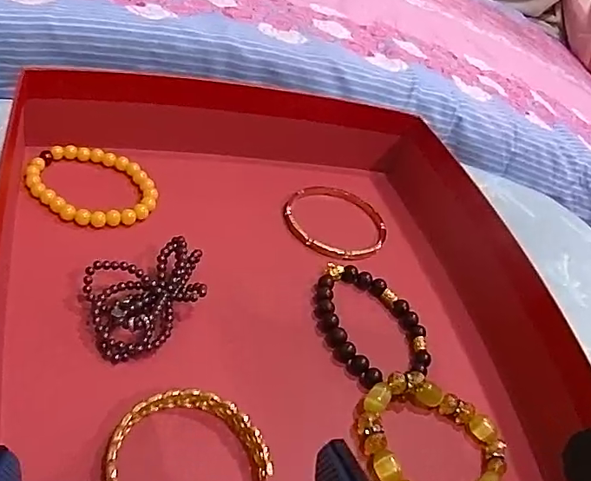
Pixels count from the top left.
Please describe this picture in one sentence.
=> Several beaded and metal bracelets are spread out inside a shallow red box.
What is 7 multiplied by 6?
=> Seven multiplied by six is 42.
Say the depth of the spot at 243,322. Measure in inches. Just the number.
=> 8.8
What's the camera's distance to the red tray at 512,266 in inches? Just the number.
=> 10.2
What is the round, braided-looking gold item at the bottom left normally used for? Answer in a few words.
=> Wearing on the wrist
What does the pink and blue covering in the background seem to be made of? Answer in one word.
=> Fabric
